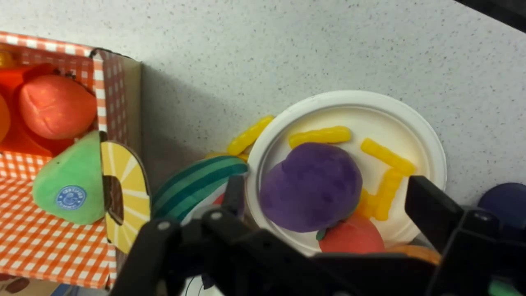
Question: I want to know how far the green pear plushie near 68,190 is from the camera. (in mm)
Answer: The range from the camera to the green pear plushie near 68,190 is 239 mm.

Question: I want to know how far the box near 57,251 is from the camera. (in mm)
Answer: The range from the camera to the box near 57,251 is 247 mm.

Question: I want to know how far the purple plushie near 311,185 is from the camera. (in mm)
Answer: The range from the camera to the purple plushie near 311,185 is 230 mm.

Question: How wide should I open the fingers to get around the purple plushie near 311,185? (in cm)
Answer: The purple plushie near 311,185 measures 8.3 cm across.

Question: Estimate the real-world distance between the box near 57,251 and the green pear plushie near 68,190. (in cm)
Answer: The 3D distance between the box near 57,251 and the green pear plushie near 68,190 comes to 5.3 cm.

